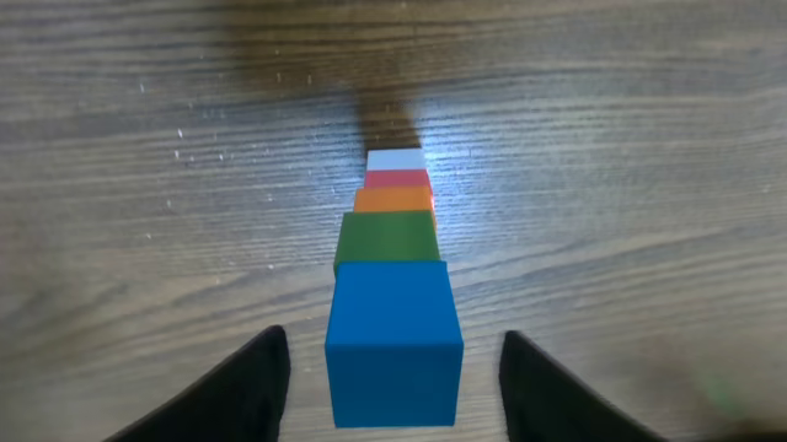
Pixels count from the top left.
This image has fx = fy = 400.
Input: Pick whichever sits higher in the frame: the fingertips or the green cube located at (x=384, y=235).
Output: The green cube located at (x=384, y=235)
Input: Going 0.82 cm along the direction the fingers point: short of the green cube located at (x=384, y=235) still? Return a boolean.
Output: True
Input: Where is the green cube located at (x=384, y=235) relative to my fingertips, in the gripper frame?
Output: Left by 0.3 cm, up by 2.1 cm and forward by 2.0 cm
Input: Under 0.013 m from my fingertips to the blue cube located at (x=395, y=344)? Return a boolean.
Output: False
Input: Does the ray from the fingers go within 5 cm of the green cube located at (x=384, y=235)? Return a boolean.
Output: True
